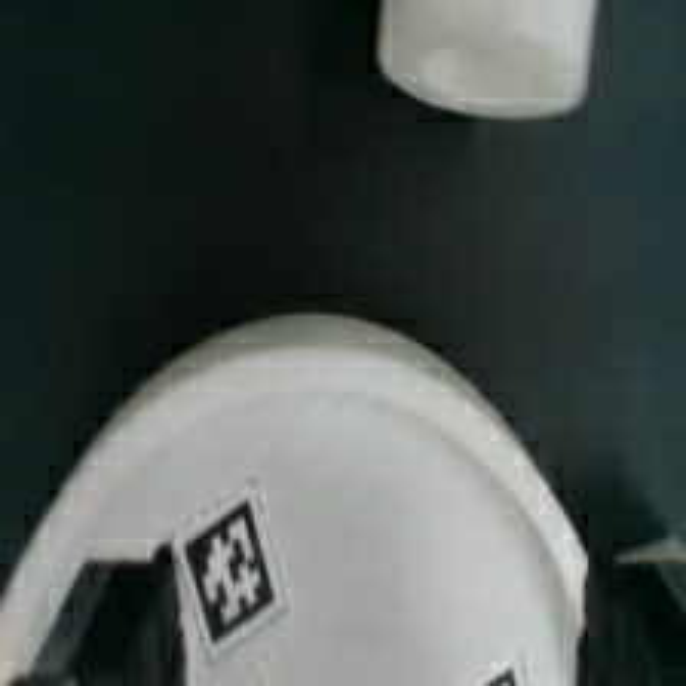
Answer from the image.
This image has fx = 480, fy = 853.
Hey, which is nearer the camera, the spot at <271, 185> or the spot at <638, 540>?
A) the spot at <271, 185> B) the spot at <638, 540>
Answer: A
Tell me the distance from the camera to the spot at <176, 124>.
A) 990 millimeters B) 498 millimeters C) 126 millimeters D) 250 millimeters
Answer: C
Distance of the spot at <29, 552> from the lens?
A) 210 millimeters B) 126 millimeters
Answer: B
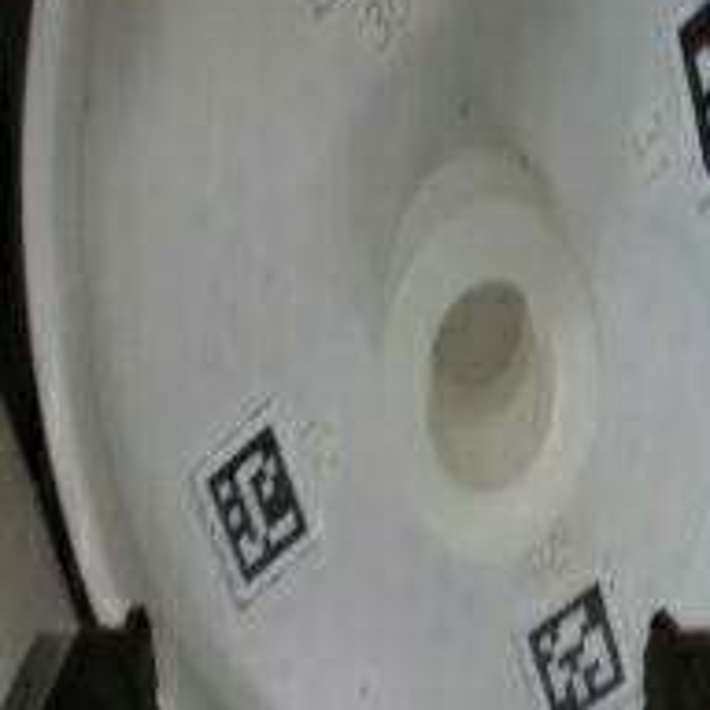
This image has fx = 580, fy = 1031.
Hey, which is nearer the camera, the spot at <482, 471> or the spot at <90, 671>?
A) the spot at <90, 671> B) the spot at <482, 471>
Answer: A
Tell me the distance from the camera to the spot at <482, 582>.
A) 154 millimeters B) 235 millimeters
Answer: A
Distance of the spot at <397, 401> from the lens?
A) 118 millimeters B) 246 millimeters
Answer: A
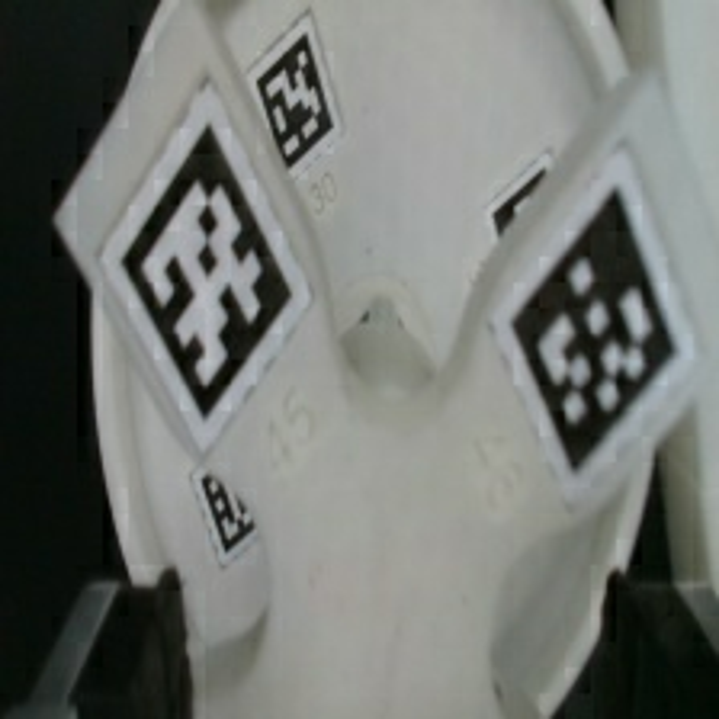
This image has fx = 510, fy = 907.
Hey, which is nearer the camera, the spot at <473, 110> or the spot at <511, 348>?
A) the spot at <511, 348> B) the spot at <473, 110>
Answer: A
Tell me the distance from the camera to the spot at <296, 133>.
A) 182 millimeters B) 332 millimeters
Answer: A
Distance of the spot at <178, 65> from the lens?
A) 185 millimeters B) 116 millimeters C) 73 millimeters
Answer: C
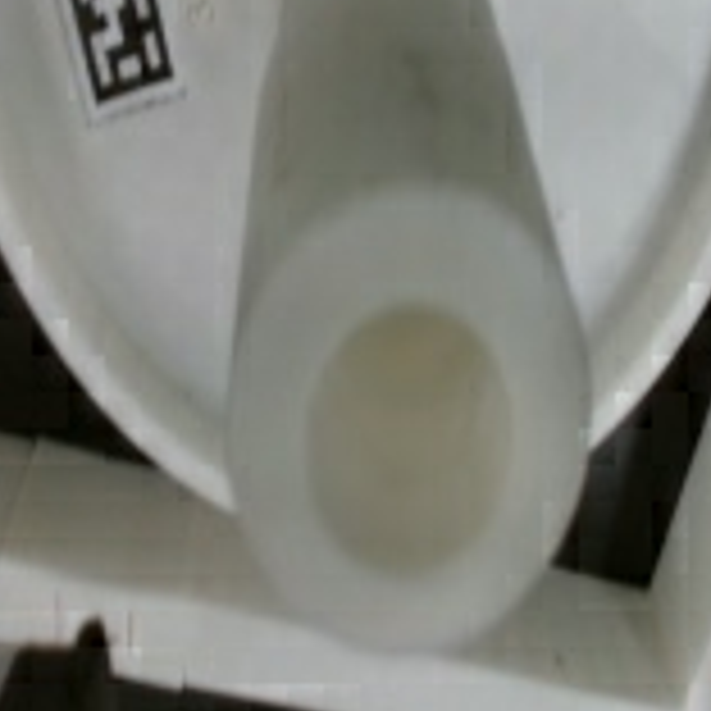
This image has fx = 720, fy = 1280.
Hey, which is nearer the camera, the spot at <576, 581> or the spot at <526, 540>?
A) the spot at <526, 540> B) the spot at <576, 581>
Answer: A
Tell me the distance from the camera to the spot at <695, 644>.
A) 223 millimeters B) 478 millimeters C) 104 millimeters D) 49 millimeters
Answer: A
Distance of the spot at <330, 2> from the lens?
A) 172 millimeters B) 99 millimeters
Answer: B
